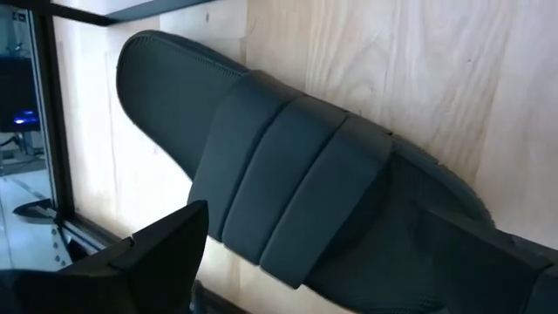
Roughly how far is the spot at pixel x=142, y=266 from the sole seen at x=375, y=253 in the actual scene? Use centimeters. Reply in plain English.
Around 11.1 centimetres.
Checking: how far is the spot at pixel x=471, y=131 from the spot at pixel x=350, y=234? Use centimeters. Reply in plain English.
Around 7.6 centimetres.
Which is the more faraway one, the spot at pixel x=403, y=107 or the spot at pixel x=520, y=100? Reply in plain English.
The spot at pixel x=403, y=107 is deeper.
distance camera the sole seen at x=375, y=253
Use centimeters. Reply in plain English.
The depth is 14.0 centimetres.
